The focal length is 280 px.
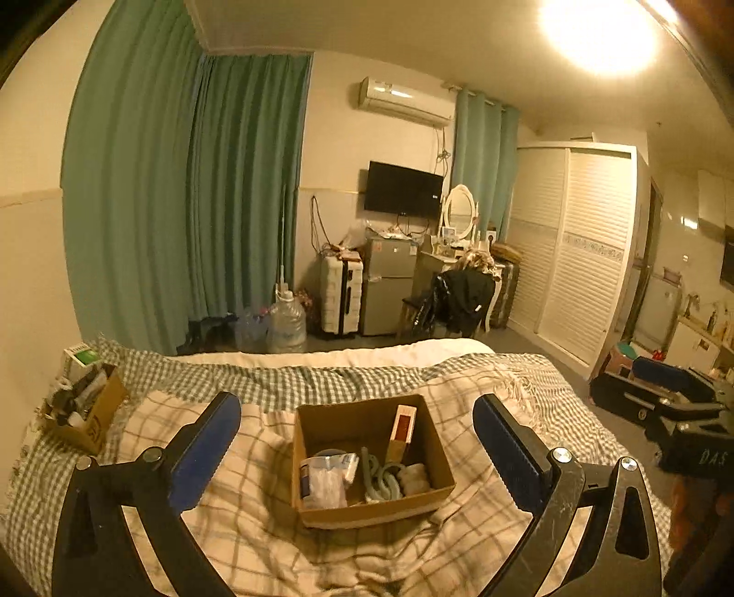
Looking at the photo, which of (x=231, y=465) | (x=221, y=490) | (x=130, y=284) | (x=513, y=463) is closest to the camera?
(x=513, y=463)

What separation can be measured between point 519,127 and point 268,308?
10.954ft

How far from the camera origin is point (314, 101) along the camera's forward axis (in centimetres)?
184.3

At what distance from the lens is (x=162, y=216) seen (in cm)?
138.9

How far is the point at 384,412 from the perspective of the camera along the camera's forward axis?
46.9 centimetres

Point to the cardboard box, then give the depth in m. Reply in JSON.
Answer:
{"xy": [367, 510], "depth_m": 0.300}

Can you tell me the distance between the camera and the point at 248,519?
0.285 m

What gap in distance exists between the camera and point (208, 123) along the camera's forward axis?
165.9cm

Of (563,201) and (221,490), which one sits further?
(563,201)

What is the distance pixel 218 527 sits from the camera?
0.856ft

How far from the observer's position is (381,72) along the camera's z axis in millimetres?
1828

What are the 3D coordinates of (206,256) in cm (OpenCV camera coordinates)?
(-125.0, -48.1, 209.5)

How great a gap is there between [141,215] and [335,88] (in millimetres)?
1838

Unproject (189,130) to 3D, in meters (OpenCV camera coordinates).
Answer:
(-1.311, -1.447, 1.577)

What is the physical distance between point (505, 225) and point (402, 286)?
152.5cm

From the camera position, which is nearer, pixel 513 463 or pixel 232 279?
pixel 513 463

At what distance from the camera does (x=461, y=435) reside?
469 mm

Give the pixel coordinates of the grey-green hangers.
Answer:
(379, 478)

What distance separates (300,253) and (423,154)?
1.445m

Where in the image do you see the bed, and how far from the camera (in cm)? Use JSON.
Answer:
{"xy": [505, 381], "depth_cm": 55.9}
